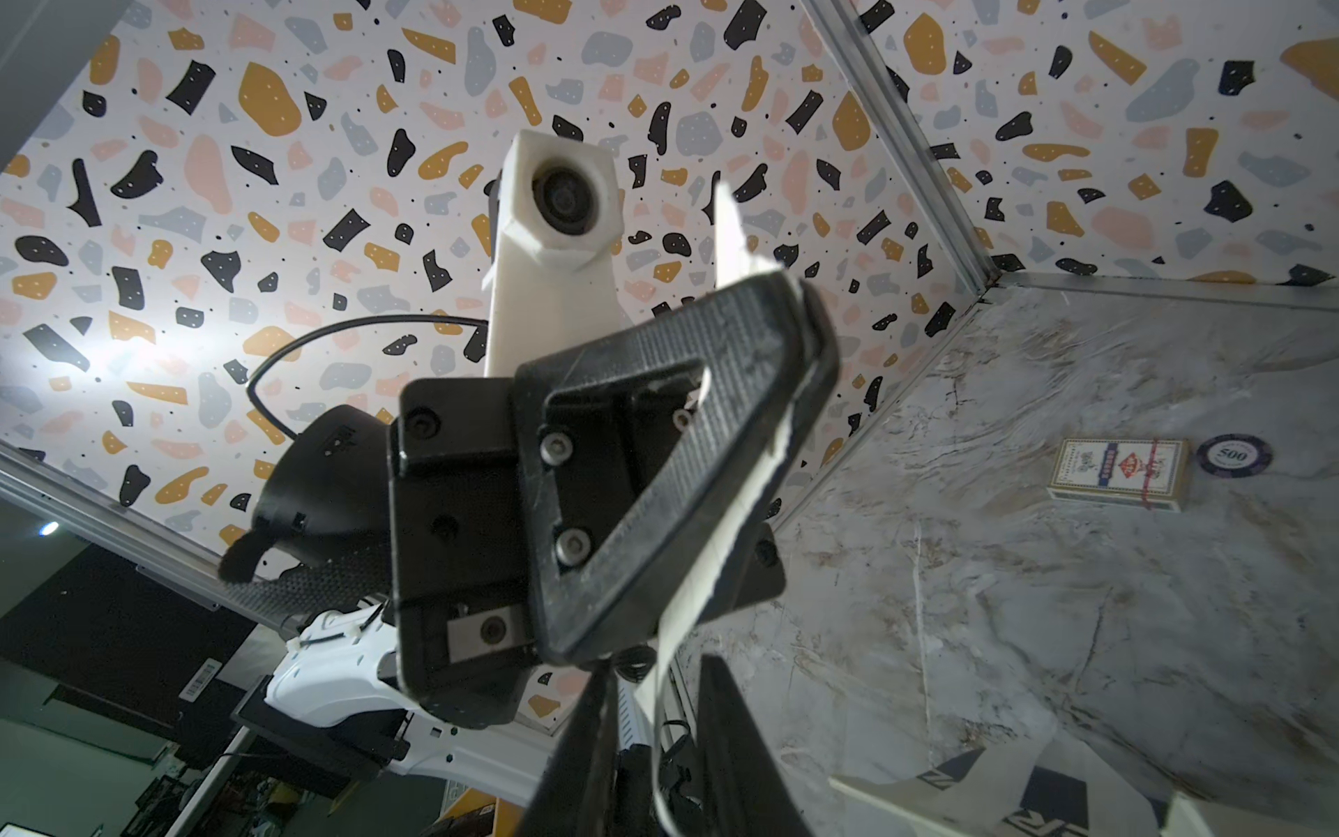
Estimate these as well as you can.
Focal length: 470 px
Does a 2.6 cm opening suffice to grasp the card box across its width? no
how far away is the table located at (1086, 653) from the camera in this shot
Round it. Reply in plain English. The depth is 38 cm.
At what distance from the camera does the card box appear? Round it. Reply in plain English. Estimated at 42 cm.
